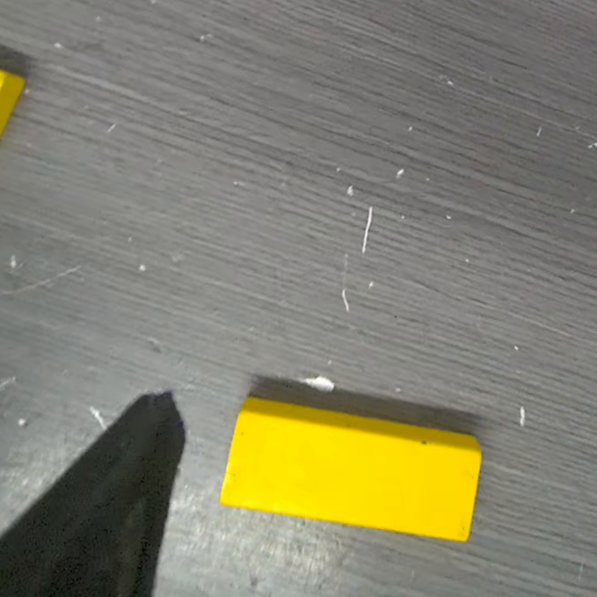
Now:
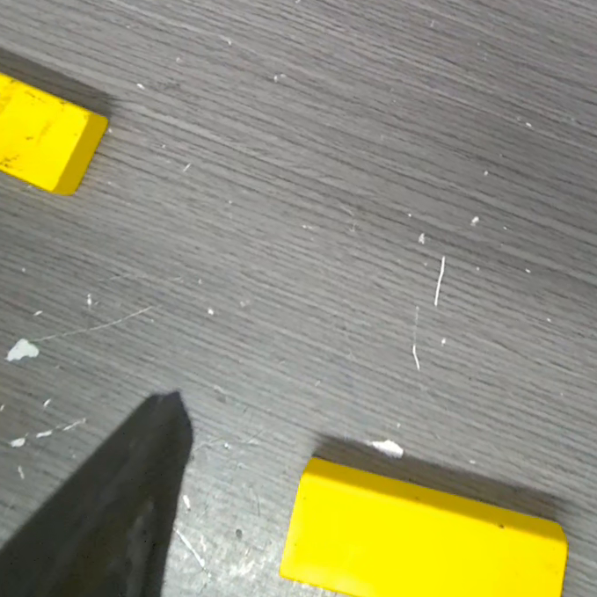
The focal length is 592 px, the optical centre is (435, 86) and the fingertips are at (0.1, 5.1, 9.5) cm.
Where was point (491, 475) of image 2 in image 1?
[414, 400]
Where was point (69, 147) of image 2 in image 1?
out of view
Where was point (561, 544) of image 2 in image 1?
[476, 454]
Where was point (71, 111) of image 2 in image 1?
out of view
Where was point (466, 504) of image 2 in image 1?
[393, 427]
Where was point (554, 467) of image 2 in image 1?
[471, 389]
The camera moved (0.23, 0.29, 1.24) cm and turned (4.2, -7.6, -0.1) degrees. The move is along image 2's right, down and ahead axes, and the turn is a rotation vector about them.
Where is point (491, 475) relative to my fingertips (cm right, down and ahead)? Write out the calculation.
In image 1: (414, 400)
Lens distortion: small, but non-square pixels can throw off triangulation
Depth by eye ~ 20.6 cm
Right of the camera ~ 2.0 cm
Down from the camera ~ 12.6 cm
Offset = (right, down, depth) - fingertips = (2.0, 12.6, 20.6) - (0.1, 5.1, 9.5) = (1.9, 7.5, 11.1) cm
Would closing now pinch that exact spot? no
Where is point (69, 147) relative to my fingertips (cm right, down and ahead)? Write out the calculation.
In image 1: out of view, so can't triangulate
Depth by eye ~ 21.7 cm
Right of the camera = (x - centre x) * depth / focal length = (69 - 435) * 21.7 / 592 = -13.4 cm
Down from the camera = (y - centre y) * depth / focal length = (147 - 86) * 21.7 / 592 = 2.2 cm
Offset = (right, down, depth) - fingertips = (-13.4, 2.2, 21.7) - (0.1, 5.1, 9.5) = (-13.5, -2.9, 12.2) cm
Would closing now pinch that exact spot? no
